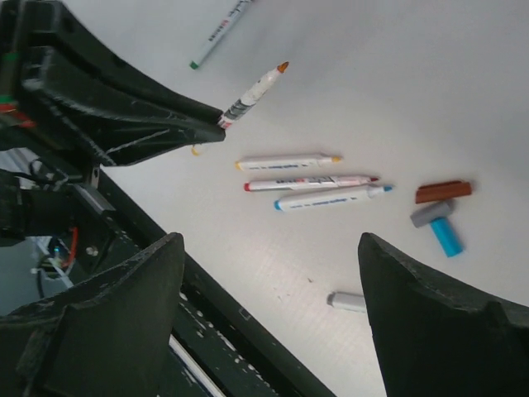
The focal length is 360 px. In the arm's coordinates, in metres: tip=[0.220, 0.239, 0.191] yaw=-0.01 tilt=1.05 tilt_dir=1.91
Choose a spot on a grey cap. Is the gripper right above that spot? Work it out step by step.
Grey cap: pixel (439, 210)
Where the gripper would land: (381, 230)
Gap right in the image ~ 0.047 m
Gap up in the image ~ 0.016 m
Image right, in the arm's axes = (cos(yaw), sin(yaw)) = (cos(-0.01), sin(-0.01)) = (1.000, -0.010)
Image up, in the arm's axes = (-sin(yaw), cos(yaw)) = (0.010, 1.000)
Move = gap right * image right + gap up * image up = 0.047 * (1.000, -0.010) + 0.016 * (0.010, 1.000) = (0.047, 0.016) m
Target = tip + move = (0.220, 0.239) + (0.047, 0.016) = (0.267, 0.255) m
Distance to move = sqrt(0.047**2 + 0.016**2) = 0.050 m
Lined up (within 0.02 m)? 0.050 >= 0.02, so no
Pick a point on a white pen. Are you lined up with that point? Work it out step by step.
White pen: pixel (315, 182)
Where the gripper would land: (381, 230)
Gap right in the image ~ -0.058 m
Gap up in the image ~ 0.043 m
Image right, in the arm's axes = (cos(yaw), sin(yaw)) = (cos(-0.01), sin(-0.01)) = (1.000, -0.010)
Image up, in the arm's axes = (-sin(yaw), cos(yaw)) = (0.010, 1.000)
Move = gap right * image right + gap up * image up = -0.058 * (1.000, -0.010) + 0.043 * (0.010, 1.000) = (-0.058, 0.044) m
Target = tip + move = (0.220, 0.239) + (-0.058, 0.044) = (0.162, 0.283) m
Distance to move = sqrt((-0.058)**2 + 0.044**2) = 0.073 m
Lined up (within 0.02 m)? 0.073 >= 0.02, so no
